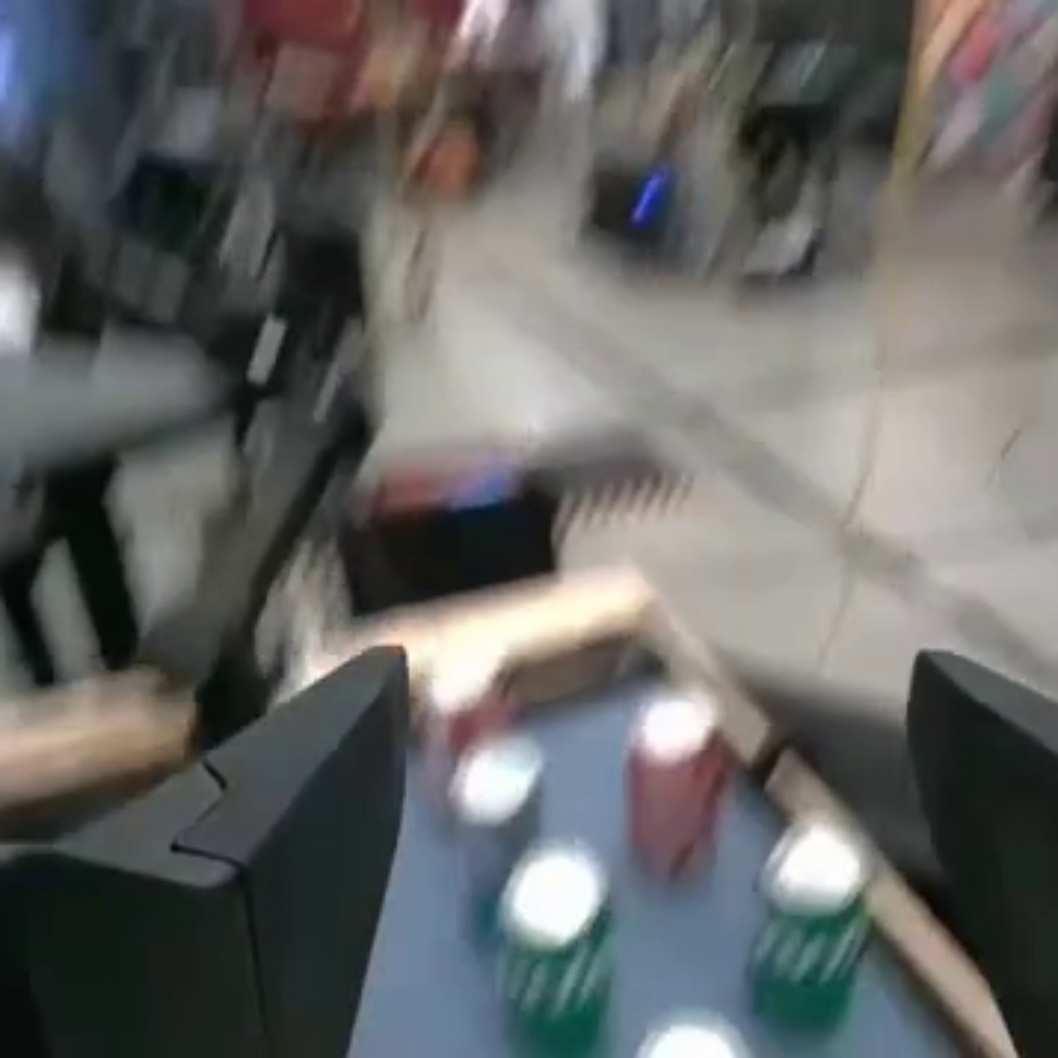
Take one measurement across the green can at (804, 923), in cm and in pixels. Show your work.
Physical span ≈ 5.9 cm
Endpoints: (765, 918), (867, 931)
Span in pixels = √((867 − 765)² + (931 − 918)²) = 103 px
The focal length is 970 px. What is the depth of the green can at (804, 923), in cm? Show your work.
Depth = focal length × physical span ÷ span in pixels = 970 × 5.9 ÷ 103 = 55.6 cm
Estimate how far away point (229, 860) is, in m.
0.061
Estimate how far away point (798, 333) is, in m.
4.465
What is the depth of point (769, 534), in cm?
283.4
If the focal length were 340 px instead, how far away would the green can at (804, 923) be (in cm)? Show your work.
Depth = focal length × physical span ÷ span in pixels = 340 × 5.9 ÷ 103 = 19.5 cm
